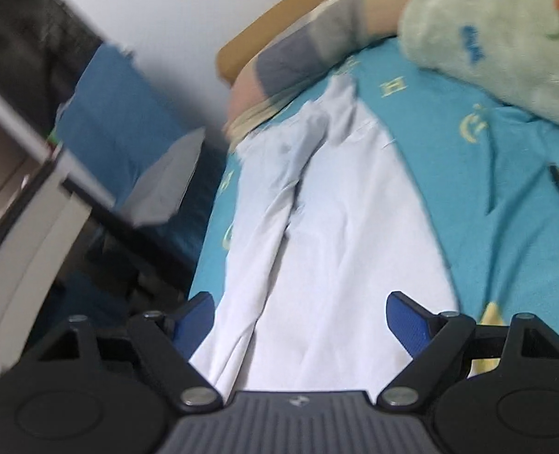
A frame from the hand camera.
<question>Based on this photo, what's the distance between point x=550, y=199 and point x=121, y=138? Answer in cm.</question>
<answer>140.9</answer>
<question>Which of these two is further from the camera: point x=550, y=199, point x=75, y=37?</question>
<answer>point x=75, y=37</answer>
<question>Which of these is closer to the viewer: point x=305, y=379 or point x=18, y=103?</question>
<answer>point x=305, y=379</answer>
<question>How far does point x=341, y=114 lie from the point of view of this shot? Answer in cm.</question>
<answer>54.2</answer>
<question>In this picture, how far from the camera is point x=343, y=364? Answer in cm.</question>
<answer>26.9</answer>
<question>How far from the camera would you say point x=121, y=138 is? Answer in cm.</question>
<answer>127.3</answer>
